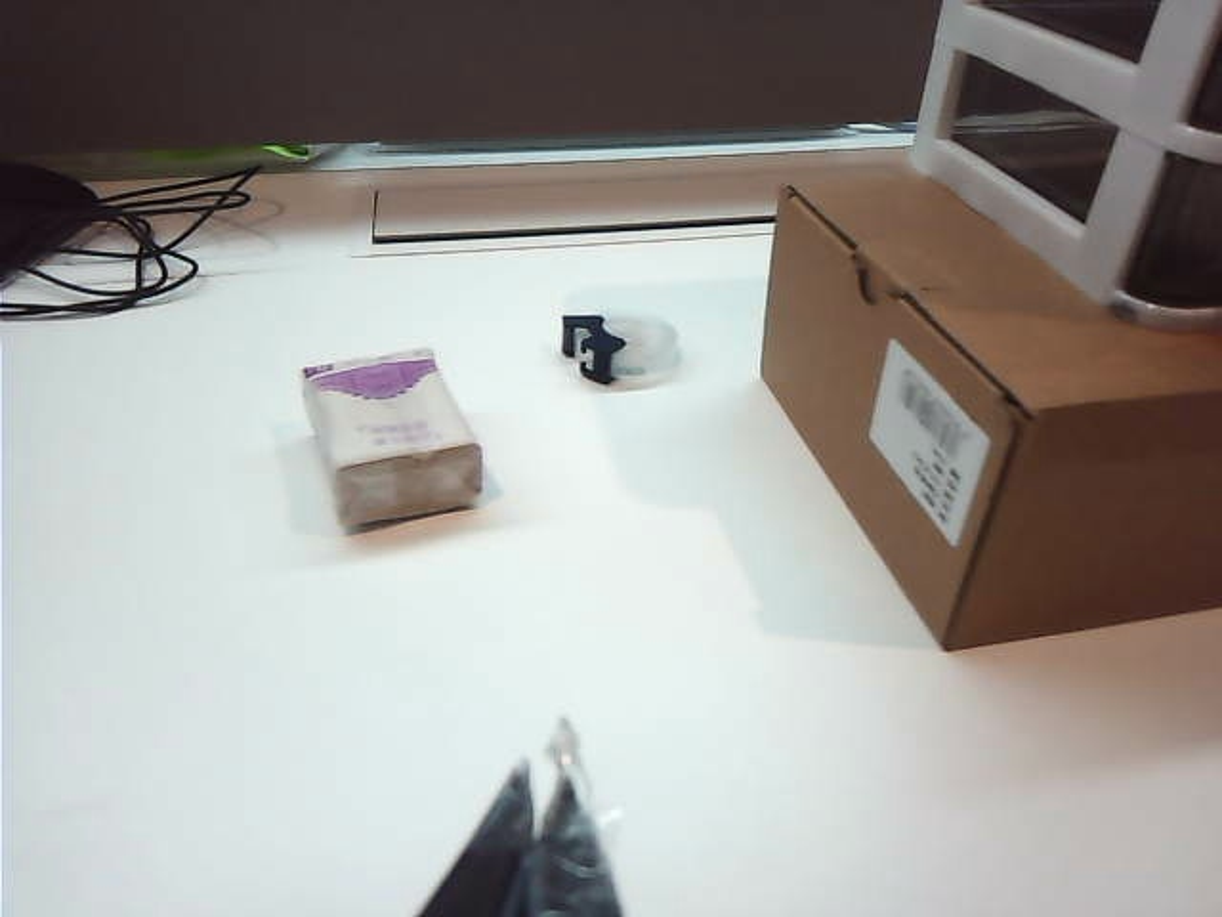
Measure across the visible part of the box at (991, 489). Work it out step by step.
Real size ≈ 15.1 cm
Edges: (991, 224), (991, 642)
Size in the image = 642 - 224 = 418 px
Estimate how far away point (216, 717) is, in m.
0.251
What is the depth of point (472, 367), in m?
0.410
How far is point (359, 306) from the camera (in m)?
0.458
